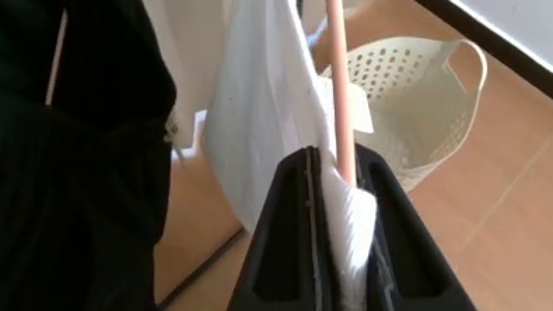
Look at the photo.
Is it more than 2 feet from the camera to point (543, 272)?
A. No
B. Yes
Answer: B
I'd like to know the distance between point (217, 273) and point (543, 272).
A. 3.0 feet
B. 1.1 feet
C. 0.7 feet
D. 1.8 feet
Answer: A
Need to know if point (431, 11) is further from the camera than point (525, 10).
A. Yes
B. No
Answer: A
What's the camera's distance to point (469, 69)?
A. 10.4 feet
B. 2.3 feet
C. 4.9 feet
D. 22.0 feet
Answer: C
How far are point (525, 10) and point (452, 88) from each other?
A. 0.3 feet
B. 2.7 feet
C. 0.7 feet
D. 1.4 feet
Answer: D
For the log: distance between point (543, 135) and point (431, 11)?
A. 1.9 feet
B. 1.3 feet
C. 4.1 feet
D. 2.8 feet
Answer: A
